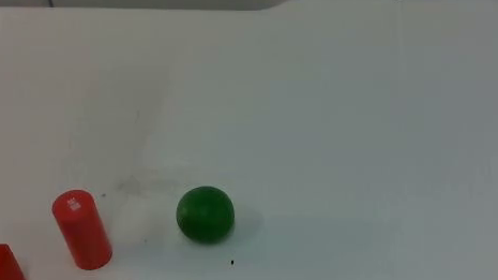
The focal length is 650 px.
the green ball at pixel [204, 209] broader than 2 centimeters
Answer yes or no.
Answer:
Yes.
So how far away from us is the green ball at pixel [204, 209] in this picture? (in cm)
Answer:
Roughly 48.4 centimeters.
